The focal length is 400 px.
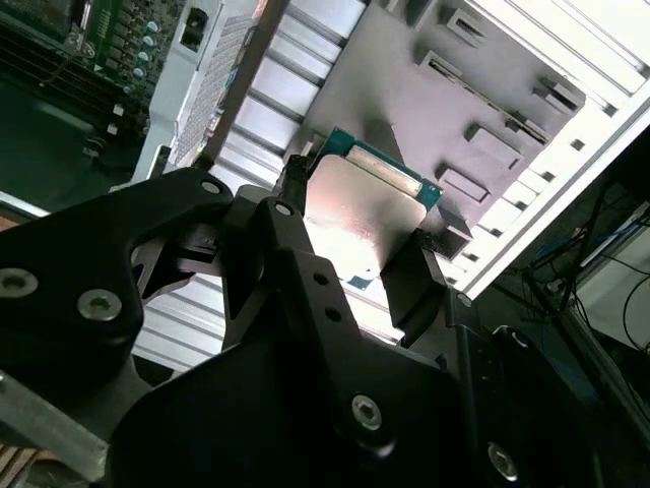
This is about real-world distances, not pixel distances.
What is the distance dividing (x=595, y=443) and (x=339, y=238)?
97 mm

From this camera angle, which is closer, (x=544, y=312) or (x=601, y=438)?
(x=601, y=438)

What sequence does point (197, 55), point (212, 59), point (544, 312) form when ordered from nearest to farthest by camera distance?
point (197, 55), point (212, 59), point (544, 312)

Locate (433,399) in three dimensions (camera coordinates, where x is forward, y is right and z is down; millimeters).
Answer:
(79, 22, 31)

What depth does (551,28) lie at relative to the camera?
0.347m

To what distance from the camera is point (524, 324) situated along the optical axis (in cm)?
162.3

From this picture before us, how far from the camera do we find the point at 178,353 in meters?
0.574

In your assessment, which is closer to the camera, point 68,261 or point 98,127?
point 68,261

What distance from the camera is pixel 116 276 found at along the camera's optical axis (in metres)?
0.068

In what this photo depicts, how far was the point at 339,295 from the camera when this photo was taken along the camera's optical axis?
0.084 metres

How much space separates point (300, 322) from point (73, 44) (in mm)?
384

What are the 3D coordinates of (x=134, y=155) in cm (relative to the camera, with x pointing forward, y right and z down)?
(38.1, -18.0, -8.3)

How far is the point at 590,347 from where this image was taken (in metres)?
1.118

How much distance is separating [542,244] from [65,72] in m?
1.490

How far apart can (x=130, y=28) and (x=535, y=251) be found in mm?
1466

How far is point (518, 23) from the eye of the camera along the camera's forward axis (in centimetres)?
34.5

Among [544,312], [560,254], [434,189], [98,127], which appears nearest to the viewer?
[434,189]

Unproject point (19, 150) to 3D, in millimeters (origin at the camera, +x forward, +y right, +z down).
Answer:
(309, -236, -71)

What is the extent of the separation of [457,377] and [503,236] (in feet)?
1.374

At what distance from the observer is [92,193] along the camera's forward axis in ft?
1.028

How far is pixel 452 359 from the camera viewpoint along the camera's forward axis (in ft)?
0.299

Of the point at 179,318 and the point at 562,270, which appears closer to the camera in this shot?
the point at 179,318
